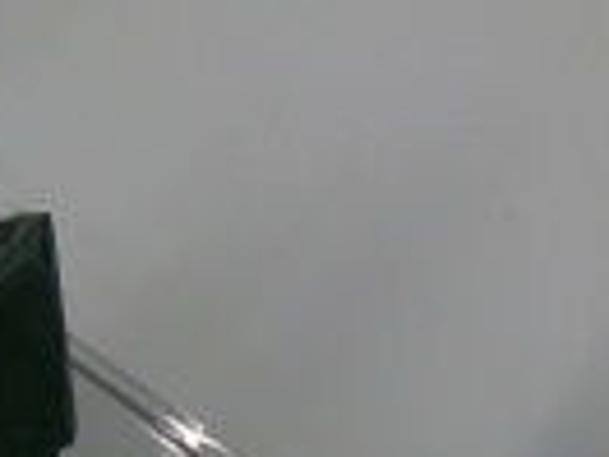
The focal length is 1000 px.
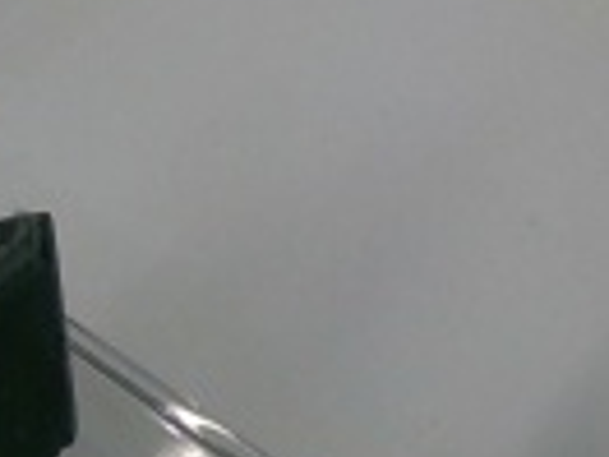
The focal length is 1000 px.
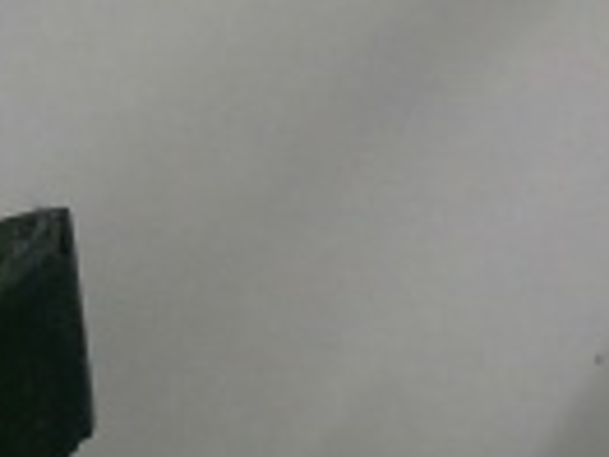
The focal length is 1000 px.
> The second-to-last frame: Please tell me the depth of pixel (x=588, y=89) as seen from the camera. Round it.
About 23 centimeters.
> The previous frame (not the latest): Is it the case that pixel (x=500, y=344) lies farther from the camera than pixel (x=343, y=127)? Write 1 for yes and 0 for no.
0
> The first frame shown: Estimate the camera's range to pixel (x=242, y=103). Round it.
The camera is 23 centimeters from pixel (x=242, y=103).
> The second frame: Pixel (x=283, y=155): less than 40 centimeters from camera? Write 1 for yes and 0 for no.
1
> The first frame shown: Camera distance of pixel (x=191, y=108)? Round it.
The camera is 23 centimeters from pixel (x=191, y=108).
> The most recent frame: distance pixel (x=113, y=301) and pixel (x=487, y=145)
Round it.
Roughly 6 centimeters.
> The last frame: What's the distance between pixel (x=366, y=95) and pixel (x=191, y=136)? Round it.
About 3 centimeters apart.
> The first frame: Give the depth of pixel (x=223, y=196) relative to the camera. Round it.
Somewhere near 22 centimeters.
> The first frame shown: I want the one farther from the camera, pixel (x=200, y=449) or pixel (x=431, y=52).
Pixel (x=431, y=52).
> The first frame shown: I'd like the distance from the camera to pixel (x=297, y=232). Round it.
The camera is 21 centimeters from pixel (x=297, y=232).
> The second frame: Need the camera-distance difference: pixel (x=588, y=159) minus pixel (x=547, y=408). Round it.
My estimate is 3 centimeters.
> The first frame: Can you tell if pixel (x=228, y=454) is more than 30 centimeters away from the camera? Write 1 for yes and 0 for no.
0
